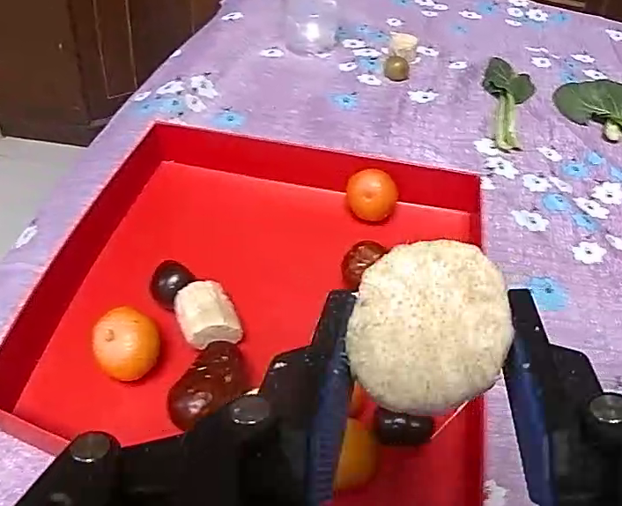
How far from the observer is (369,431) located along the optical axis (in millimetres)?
233

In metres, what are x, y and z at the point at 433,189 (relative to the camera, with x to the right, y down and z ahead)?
(0.082, -0.042, 0.353)

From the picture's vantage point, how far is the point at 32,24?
1.339 metres

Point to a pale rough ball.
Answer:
[430, 326]

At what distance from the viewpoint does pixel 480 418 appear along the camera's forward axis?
0.743 feet

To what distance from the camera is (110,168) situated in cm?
38.6

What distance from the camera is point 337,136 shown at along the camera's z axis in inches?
16.53

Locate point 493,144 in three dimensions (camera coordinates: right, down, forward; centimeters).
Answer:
(15.0, -8.8, 42.0)

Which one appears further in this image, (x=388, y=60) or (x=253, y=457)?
(x=388, y=60)

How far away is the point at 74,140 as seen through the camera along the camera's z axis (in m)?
1.618

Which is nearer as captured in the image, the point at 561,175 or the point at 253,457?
the point at 253,457

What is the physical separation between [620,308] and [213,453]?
11.92 inches

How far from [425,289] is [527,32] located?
62.6 centimetres

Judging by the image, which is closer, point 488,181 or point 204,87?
point 488,181

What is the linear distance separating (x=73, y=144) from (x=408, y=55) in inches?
56.20

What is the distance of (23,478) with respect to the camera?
0.223 meters

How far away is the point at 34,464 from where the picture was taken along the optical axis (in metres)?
0.230

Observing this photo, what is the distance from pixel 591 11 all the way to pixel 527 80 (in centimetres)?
97.6

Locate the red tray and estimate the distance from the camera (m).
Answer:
(256,188), 0.374 m
